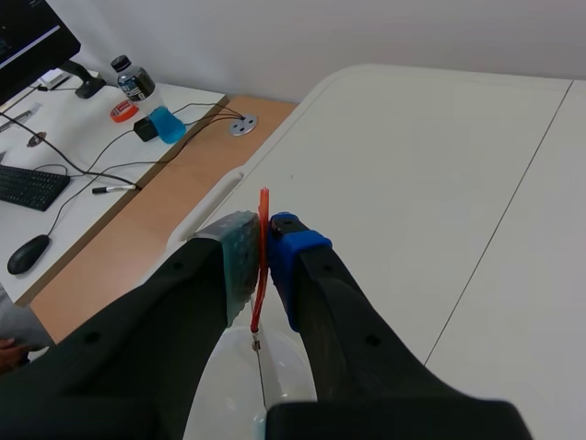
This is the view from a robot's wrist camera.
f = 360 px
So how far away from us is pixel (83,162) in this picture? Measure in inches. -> 40.2 in
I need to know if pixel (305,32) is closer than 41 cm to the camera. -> no
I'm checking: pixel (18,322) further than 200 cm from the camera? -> no
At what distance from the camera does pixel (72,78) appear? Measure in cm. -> 147.5 cm
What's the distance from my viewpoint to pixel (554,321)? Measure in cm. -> 23.2 cm
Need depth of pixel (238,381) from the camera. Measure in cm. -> 27.8 cm
